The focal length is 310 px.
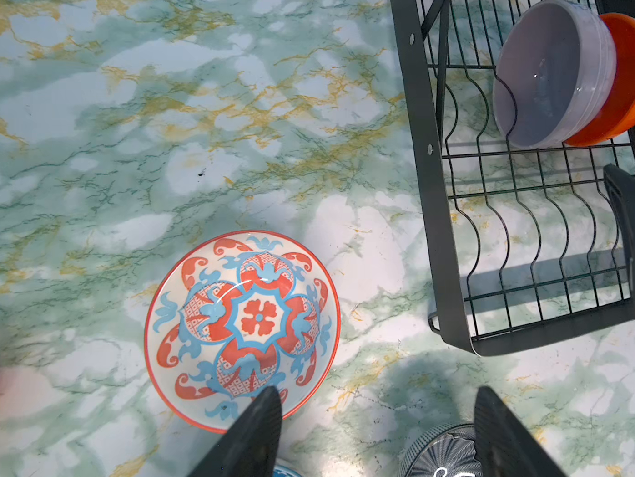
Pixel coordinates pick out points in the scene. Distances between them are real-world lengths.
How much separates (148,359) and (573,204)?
421mm

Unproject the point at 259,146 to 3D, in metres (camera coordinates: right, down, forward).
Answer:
(-0.050, -0.080, 0.292)

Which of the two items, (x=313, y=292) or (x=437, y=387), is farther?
(x=437, y=387)

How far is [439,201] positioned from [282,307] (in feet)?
0.50

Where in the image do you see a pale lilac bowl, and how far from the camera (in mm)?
[544,71], 260 mm

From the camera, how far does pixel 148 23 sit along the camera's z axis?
0.976 ft

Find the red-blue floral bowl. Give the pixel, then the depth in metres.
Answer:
(241, 328), 0.265 metres

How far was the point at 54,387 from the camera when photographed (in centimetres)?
26.2

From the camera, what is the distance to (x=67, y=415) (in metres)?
0.26

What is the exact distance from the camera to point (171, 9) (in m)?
0.30

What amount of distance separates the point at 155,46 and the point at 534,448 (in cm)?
36.3

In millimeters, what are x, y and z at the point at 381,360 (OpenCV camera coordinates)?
(61, 103, 275)

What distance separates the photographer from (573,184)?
29.0cm

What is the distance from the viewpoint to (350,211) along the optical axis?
11.42 inches

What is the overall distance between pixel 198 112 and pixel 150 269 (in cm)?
13.2

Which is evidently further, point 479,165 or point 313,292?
point 479,165

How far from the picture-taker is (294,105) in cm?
29.9

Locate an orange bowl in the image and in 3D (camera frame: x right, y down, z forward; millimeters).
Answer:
(634, 77), at (271, -129, 214)

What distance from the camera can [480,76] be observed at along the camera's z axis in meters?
0.32

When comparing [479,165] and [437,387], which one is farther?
[479,165]
